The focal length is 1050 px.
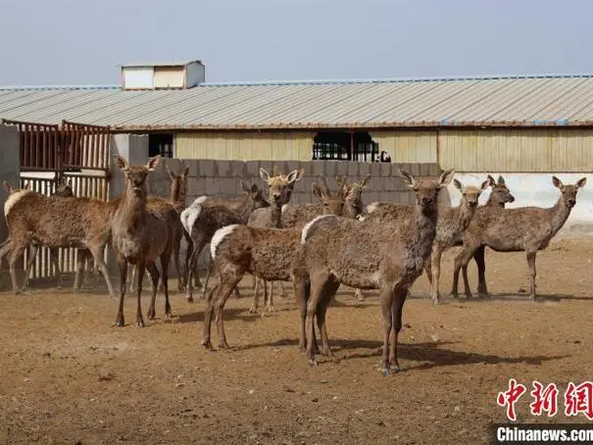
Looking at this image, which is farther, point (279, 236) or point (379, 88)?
point (379, 88)

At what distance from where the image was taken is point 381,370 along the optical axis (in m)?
10.3

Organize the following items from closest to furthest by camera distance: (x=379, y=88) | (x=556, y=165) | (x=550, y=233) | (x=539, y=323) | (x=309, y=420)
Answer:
(x=309, y=420) → (x=539, y=323) → (x=550, y=233) → (x=556, y=165) → (x=379, y=88)

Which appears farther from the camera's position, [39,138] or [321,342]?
[39,138]

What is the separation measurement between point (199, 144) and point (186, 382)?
77.3 feet

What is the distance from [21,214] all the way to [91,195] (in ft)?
9.72

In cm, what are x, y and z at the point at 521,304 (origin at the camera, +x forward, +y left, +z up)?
(1563, -337, -122)

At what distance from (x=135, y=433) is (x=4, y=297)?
8616mm

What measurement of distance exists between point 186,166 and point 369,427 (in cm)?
1256

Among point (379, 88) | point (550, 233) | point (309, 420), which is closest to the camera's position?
point (309, 420)

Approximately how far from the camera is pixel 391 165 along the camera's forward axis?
1045 inches

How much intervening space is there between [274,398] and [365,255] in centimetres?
212

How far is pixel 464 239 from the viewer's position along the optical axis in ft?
55.7

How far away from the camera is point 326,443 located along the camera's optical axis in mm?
7742

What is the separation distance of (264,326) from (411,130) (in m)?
18.5

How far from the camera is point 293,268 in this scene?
11.5 metres

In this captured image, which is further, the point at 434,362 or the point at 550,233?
the point at 550,233

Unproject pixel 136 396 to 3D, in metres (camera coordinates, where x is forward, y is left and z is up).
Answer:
(9.33, 1.42, -1.55)

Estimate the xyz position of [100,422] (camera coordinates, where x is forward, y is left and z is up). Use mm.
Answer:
(8362, 1566, -1601)

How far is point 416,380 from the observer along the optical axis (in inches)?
393

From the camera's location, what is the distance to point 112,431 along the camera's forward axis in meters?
8.08

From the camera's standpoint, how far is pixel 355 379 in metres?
10.1

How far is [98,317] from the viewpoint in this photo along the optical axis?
13.9m
